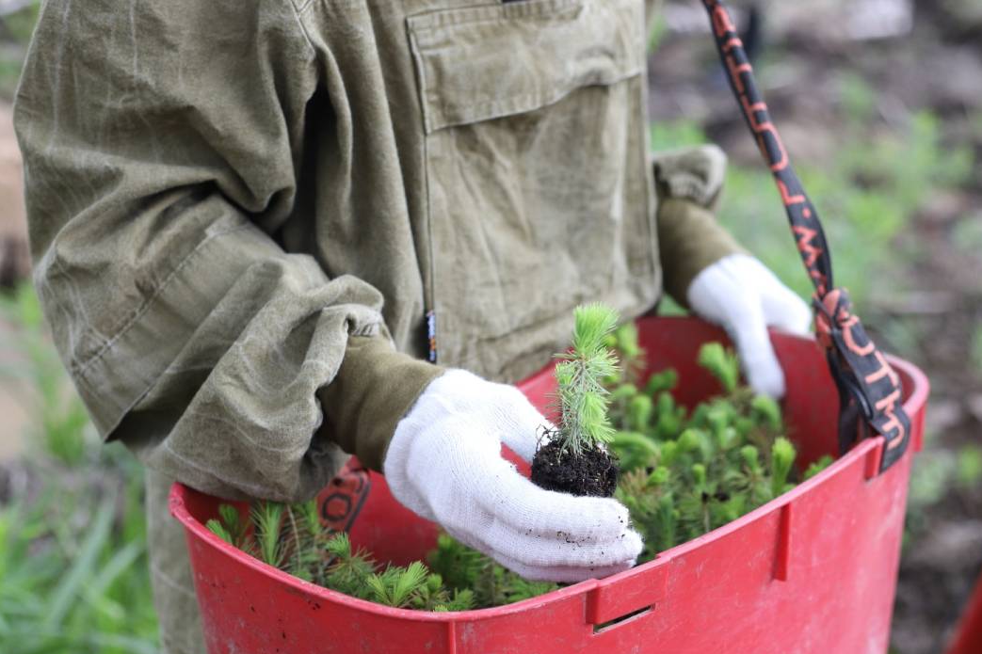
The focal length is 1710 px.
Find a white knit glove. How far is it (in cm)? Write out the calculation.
Position in the image: (493, 486)
Opposite edges: (410, 411), (610, 574)
Span in pixels = √((610 − 410)² + (574 − 411)²) = 258 px
Physical span ≈ 16.5 cm
Distance from the camera = focal length × physical span / span in pixels = 1710 × 16.5 / 258 = 109.4 cm
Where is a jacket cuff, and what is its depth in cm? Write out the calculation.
Position in the image: (372, 396)
Opposite edges: (345, 451), (394, 349)
Span in pixels = √((394 − 345)² + (451 − 349)²) = 113 px
Physical span ≈ 7.6 cm
Distance from the camera = focal length × physical span / span in pixels = 1710 × 7.6 / 113 = 115.0 cm
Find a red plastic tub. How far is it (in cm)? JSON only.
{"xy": [576, 646], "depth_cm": 105.2}
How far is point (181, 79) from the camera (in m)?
1.15
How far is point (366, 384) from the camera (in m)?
1.15
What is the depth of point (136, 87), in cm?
114.8
